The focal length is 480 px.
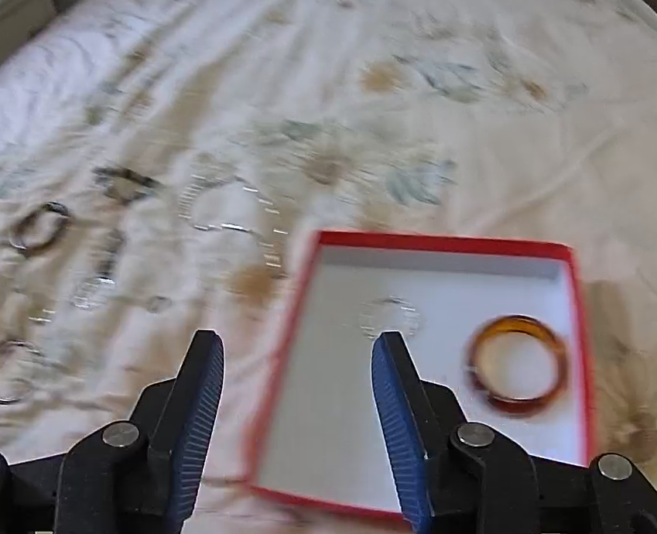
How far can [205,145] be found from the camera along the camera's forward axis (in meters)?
0.551

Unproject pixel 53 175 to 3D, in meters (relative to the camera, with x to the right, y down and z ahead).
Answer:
(-0.365, -0.116, 0.550)

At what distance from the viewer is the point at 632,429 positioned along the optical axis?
0.269 metres

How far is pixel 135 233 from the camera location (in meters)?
0.467

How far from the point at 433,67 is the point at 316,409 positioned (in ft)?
1.606

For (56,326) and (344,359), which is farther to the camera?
(56,326)

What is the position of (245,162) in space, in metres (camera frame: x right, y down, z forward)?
(-0.088, -0.111, 0.497)

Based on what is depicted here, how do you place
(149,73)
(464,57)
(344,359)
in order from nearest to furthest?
(344,359) → (464,57) → (149,73)

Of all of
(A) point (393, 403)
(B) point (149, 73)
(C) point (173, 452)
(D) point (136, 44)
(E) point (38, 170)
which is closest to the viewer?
(C) point (173, 452)

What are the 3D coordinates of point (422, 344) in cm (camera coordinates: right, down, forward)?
(6.9, 5.7, 34.3)

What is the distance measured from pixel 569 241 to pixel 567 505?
354mm

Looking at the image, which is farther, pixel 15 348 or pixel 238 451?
pixel 15 348

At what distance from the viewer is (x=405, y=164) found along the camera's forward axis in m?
0.469

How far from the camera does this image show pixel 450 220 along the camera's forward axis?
0.407 metres

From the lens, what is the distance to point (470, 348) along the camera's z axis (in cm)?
33.3

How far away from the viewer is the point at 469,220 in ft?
1.328

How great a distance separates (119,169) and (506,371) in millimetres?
461

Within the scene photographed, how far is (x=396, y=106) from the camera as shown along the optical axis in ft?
1.796

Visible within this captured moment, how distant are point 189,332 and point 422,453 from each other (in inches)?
12.88

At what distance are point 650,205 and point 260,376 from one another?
38.0 cm

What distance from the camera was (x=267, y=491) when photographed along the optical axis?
0.254m

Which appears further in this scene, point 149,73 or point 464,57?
point 149,73

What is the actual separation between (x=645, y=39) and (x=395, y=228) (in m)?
0.645
